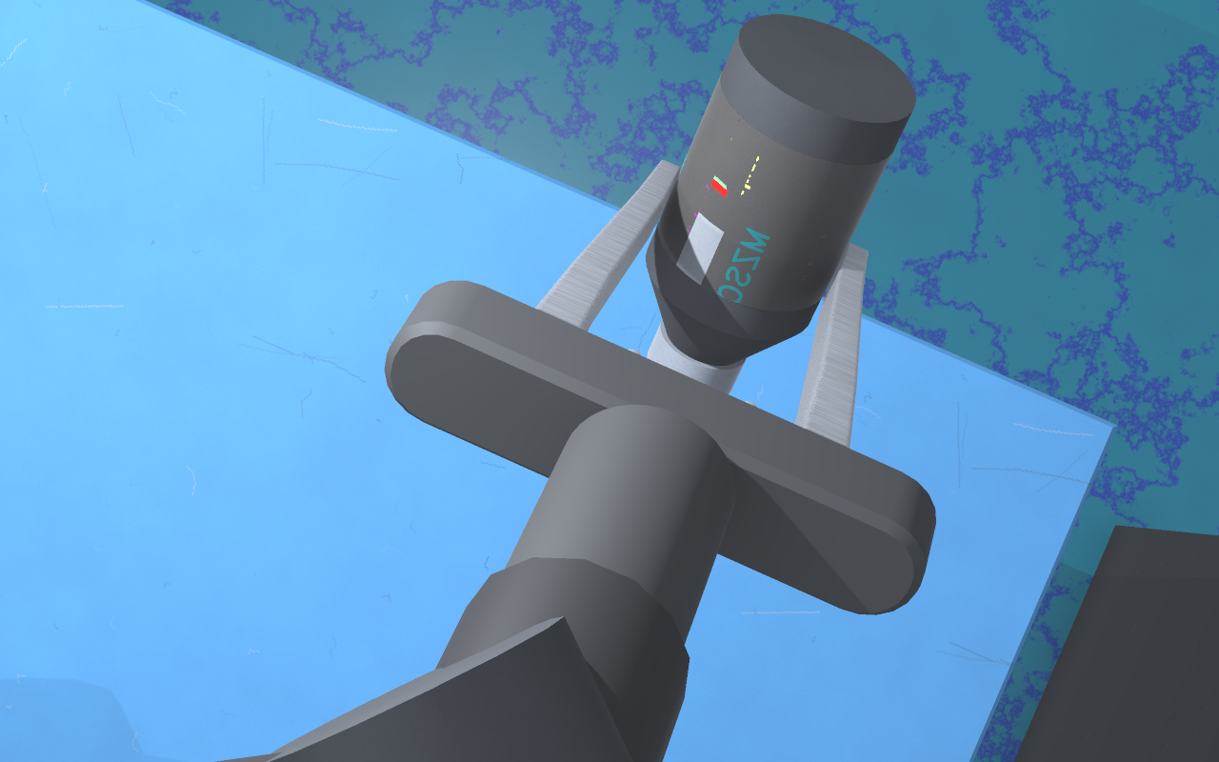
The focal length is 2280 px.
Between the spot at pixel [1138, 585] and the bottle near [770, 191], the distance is 0.97 m.
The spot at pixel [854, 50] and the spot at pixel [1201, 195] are 1.10 m apart.
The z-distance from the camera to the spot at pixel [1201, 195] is 1.73 m.
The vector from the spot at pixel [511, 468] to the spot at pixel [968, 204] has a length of 0.82 m.
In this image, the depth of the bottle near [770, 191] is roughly 0.67 m.
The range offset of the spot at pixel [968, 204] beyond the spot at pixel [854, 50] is 1.04 m.
